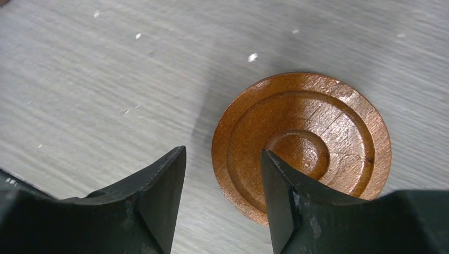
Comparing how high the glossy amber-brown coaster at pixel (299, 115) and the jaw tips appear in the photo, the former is higher.
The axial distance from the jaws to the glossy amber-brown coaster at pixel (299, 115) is 13 mm.
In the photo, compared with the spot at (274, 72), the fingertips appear lower.
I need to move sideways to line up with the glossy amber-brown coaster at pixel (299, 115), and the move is 48 mm to the right.
